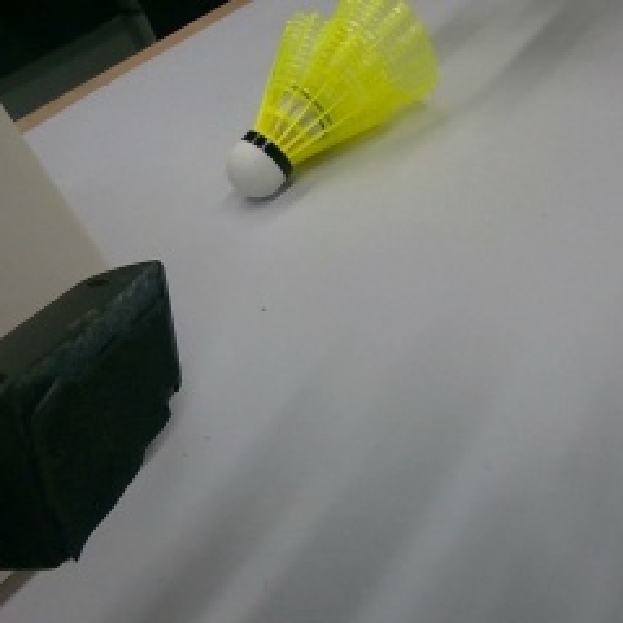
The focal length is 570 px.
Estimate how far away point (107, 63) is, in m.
1.669
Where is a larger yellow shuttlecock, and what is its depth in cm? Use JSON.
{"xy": [356, 66], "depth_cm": 25.9}
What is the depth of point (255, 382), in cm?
18.6
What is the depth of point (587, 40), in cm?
31.7
